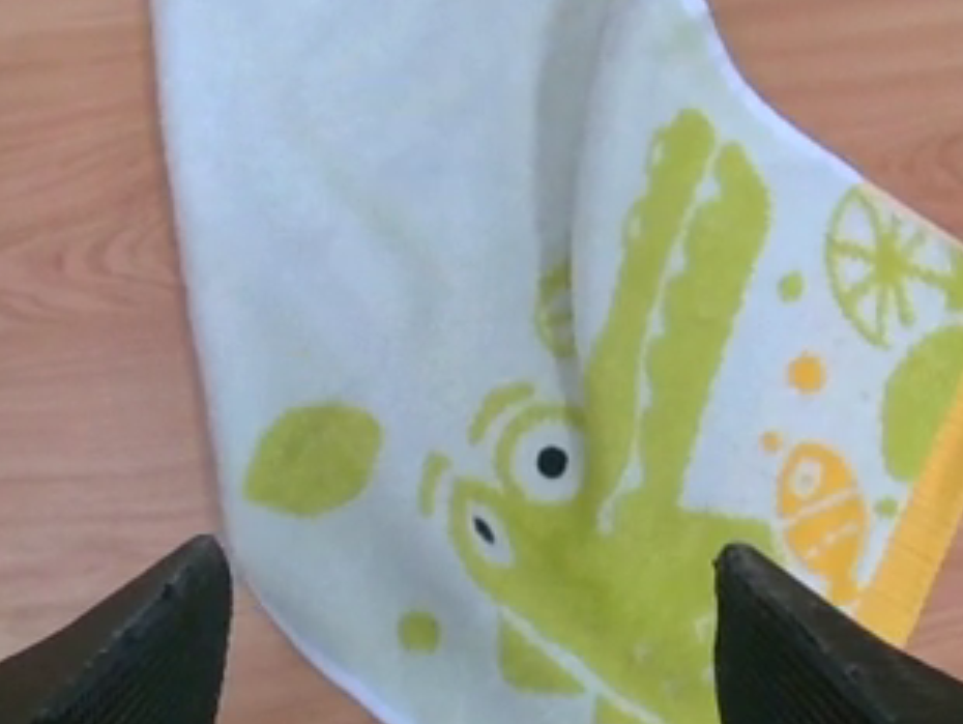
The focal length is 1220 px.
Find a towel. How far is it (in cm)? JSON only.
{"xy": [554, 327], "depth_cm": 35.7}
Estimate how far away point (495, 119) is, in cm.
35.0
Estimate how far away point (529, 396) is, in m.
0.356
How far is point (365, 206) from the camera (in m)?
0.345
